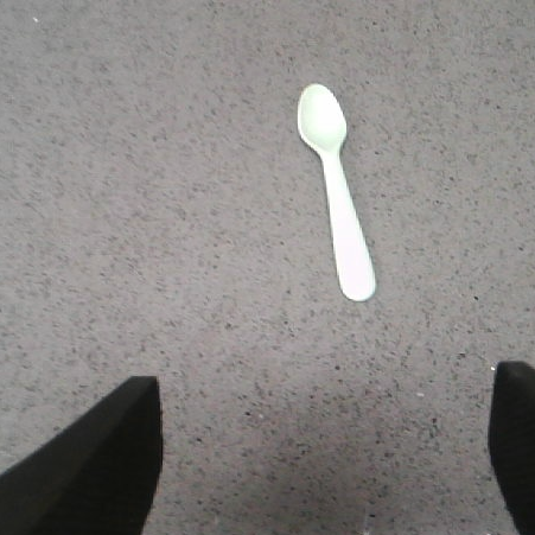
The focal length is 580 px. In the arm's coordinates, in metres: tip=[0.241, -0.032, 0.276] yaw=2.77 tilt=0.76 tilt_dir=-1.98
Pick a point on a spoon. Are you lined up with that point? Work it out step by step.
Spoon: at (322, 125)
Where the gripper would land if lowered straight down: (301, 458)
Error right in the image ≈ 0.010 m
Error up in the image ≈ 0.211 m
Image right, in the arm's axes = (cos(yaw), sin(yaw)) = (cos(2.77), sin(2.77)) = (-0.932, 0.363)
Image up, in the arm's axes = (-sin(yaw), cos(yaw)) = (-0.363, -0.932)
Move = error right * image right + error up * image up = 0.010 * (-0.932, 0.363) + 0.211 * (-0.363, -0.932) = (-0.086, -0.193) m
Target = tip + move = (0.241, -0.032) + (-0.086, -0.193) = (0.155, -0.225) m
Distance to move = sqrt((-0.086)^2 + (-0.193)^2) = 0.211 m
Lined up (within 0.02 m)? 0.211 >= 0.02, so no
